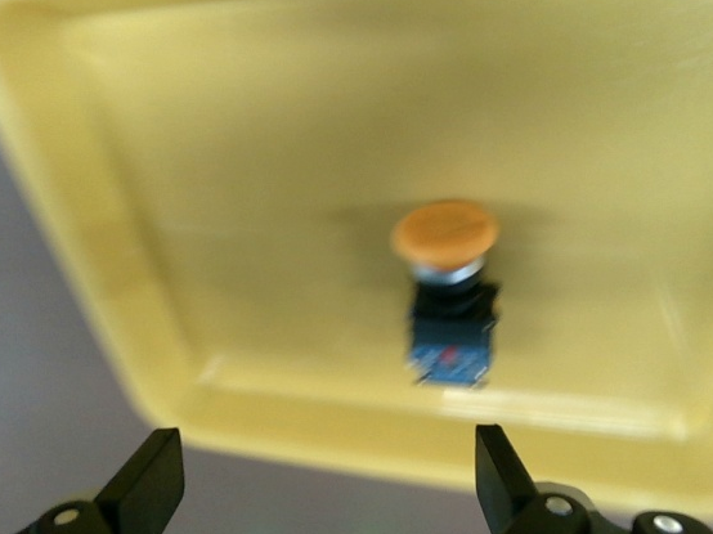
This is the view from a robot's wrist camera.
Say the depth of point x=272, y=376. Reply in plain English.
Estimated at 302 mm.
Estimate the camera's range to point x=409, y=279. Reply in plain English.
That's 237 mm.
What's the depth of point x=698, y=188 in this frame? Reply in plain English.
Its depth is about 181 mm.
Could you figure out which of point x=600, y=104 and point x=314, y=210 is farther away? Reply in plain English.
The farther one is point x=314, y=210.
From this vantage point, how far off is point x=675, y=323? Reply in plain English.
I'd estimate 215 mm.
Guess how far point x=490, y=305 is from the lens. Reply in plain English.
Its depth is about 213 mm.
